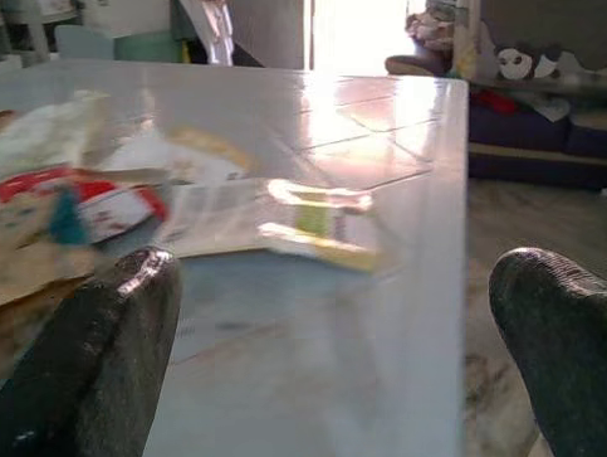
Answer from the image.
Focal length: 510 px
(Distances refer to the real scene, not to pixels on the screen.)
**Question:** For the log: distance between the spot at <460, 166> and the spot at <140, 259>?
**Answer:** 424 millimetres.

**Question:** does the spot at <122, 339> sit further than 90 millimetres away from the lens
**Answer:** No.

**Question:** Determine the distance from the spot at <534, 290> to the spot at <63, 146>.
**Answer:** 417 millimetres.

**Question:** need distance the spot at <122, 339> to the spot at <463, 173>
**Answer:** 431 millimetres.

